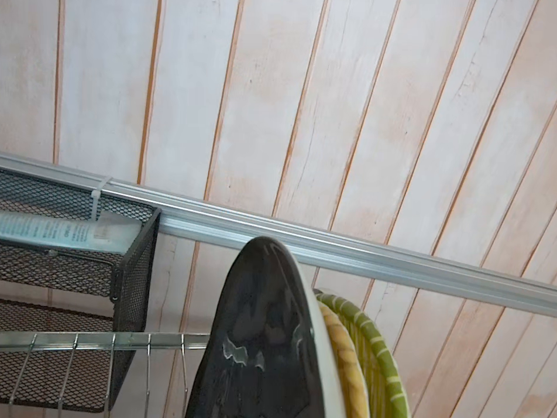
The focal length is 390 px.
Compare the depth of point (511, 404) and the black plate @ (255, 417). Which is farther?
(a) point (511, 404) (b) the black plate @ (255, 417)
(a) point (511, 404)
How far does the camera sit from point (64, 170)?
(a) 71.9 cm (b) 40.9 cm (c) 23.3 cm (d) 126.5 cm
(b) 40.9 cm
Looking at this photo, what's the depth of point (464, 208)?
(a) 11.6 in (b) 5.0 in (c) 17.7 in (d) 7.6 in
(c) 17.7 in
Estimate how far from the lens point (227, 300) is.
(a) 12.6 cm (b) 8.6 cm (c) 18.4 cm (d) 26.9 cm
(c) 18.4 cm
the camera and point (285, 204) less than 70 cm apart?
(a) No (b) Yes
(b) Yes
